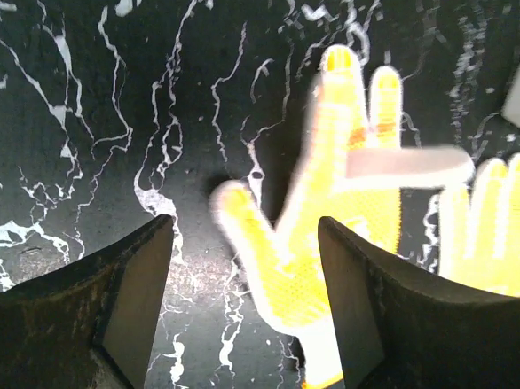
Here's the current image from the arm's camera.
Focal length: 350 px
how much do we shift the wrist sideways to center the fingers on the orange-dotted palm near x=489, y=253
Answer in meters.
right: 0.203m
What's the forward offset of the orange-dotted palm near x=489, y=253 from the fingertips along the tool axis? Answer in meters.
0.058m
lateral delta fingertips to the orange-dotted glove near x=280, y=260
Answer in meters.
right: 0.022m
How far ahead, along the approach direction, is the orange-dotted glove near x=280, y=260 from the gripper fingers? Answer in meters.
0.023m
